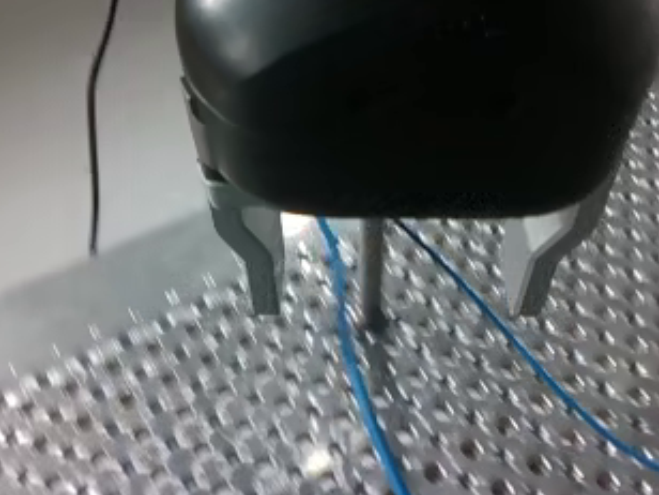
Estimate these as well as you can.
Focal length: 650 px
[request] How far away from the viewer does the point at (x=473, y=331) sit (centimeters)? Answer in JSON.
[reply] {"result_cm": 31.8}
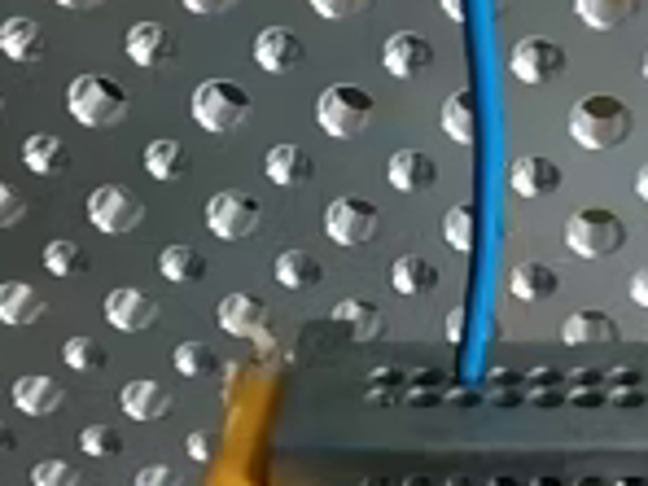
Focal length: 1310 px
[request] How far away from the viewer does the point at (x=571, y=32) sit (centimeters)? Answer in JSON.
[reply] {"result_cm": 19.5}
